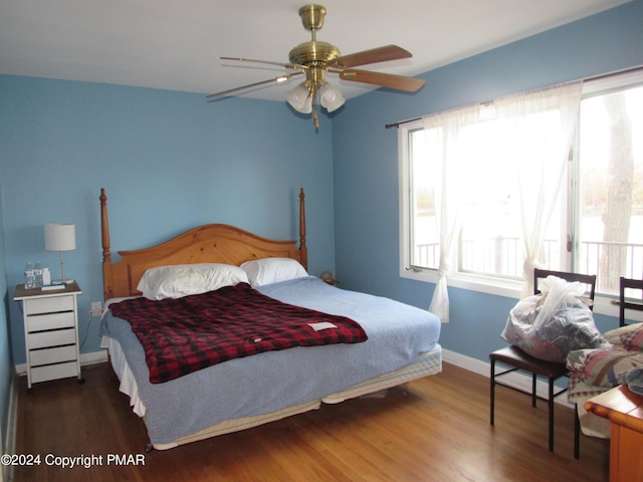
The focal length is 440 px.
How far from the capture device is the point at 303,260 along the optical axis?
195 inches

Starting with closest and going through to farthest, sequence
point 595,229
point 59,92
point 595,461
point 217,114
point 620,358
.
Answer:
point 620,358 < point 595,461 < point 595,229 < point 59,92 < point 217,114

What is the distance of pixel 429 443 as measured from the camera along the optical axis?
2.58 meters

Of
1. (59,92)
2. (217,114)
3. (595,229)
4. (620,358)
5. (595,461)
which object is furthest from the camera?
(217,114)

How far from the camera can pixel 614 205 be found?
111 inches

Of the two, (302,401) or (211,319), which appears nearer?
(302,401)

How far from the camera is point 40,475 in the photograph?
230 centimetres

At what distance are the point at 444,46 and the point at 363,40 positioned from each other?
0.66 meters

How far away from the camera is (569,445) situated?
251 cm

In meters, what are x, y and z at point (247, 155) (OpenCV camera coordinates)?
(-0.78, -0.91, 4.69)

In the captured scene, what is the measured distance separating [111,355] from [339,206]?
2818 millimetres

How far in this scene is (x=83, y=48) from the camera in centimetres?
309

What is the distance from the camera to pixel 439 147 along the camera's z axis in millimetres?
3807

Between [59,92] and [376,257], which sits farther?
[376,257]

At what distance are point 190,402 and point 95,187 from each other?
2.55m

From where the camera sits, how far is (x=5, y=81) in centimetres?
359

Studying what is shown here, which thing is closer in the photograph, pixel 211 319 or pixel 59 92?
pixel 211 319

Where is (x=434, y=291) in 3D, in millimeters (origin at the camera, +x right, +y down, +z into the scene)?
(996, 447, 3912)

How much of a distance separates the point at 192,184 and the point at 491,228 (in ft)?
11.0

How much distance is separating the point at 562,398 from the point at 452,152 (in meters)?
1.99

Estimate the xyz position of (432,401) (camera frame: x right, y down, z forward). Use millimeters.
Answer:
(783, 1130, 3129)

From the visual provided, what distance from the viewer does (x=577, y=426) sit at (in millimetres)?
2346

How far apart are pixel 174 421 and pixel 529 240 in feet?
8.37
